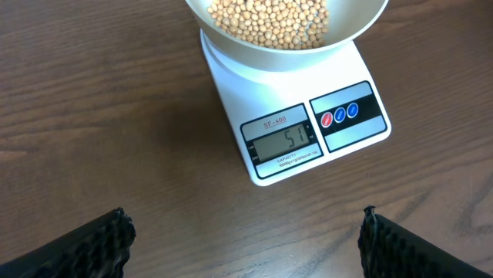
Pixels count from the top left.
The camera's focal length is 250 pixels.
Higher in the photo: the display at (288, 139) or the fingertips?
the display at (288, 139)
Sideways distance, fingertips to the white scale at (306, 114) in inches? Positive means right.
2.3
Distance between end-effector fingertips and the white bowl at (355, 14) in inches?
8.1
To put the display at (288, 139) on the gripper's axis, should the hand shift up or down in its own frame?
down
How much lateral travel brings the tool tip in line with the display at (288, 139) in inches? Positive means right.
1.5
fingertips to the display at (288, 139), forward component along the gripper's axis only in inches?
5.7
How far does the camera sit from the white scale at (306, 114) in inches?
9.6
